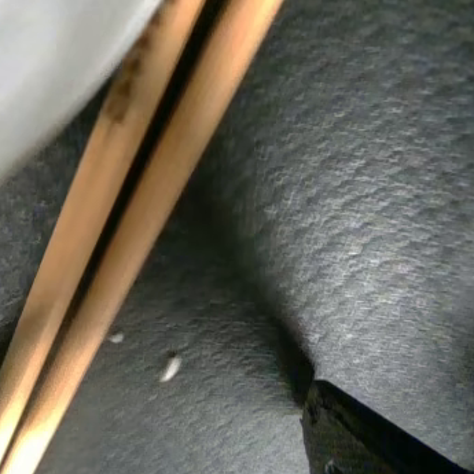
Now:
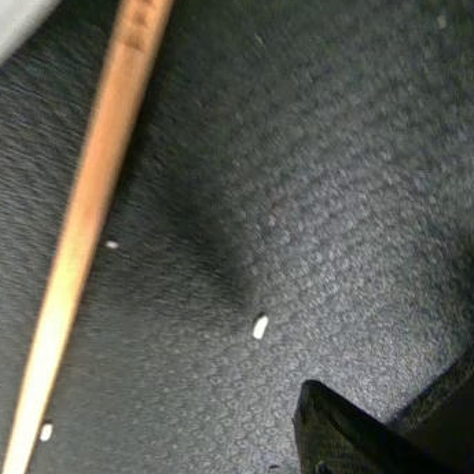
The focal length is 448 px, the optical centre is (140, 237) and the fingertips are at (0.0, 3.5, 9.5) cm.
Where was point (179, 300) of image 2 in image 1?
[206, 375]
